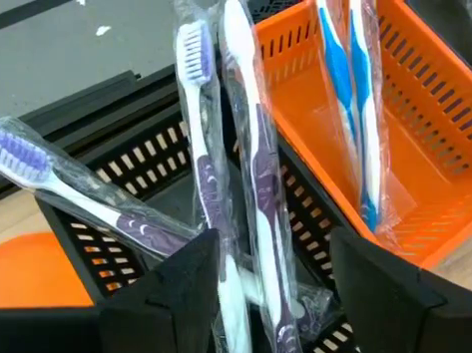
The gripper tips — how far from the toothbrush @ 195,50? Answer in centimetres. 9.8 cm
